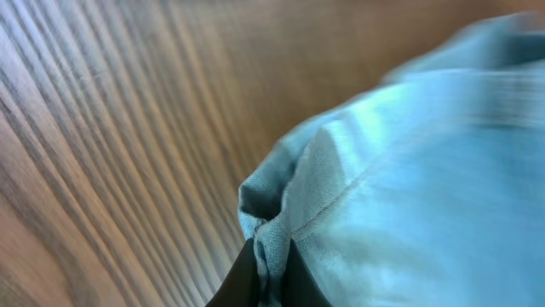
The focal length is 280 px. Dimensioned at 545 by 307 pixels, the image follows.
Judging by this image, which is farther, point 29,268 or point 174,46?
point 29,268

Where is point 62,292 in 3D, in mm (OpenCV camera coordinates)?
(-113, 74, 147)

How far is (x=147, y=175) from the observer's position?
0.130m

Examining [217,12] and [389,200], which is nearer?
[217,12]

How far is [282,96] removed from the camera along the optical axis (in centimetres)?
12.5

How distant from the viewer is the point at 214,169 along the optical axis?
0.435ft

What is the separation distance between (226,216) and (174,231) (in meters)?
0.028

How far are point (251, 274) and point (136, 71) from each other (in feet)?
0.313

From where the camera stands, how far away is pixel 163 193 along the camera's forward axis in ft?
0.440

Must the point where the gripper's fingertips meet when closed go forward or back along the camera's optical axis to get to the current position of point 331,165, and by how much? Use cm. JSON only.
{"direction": "forward", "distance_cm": 3.2}

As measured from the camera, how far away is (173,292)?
0.503 ft

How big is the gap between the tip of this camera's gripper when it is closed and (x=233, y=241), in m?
0.056

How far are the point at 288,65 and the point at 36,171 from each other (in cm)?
12.4

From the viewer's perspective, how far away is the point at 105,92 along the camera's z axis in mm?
117

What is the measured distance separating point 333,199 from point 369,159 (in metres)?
0.025

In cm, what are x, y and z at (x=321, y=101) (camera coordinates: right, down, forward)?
(2.2, -2.4, 12.7)

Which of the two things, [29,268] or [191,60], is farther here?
[29,268]

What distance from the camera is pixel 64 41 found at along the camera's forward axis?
10.9 centimetres

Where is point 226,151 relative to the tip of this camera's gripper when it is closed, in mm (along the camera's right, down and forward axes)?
(-21, -35, 35)

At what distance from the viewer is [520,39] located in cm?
11.8

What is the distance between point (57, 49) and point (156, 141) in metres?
0.052

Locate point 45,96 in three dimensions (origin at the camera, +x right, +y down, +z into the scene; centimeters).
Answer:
(-9.6, -2.4, 11.5)

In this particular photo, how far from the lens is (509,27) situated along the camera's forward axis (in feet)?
0.386

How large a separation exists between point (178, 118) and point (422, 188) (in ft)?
0.393

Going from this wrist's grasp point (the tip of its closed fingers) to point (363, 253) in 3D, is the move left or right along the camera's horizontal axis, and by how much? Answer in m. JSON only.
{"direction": "right", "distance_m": 0.047}
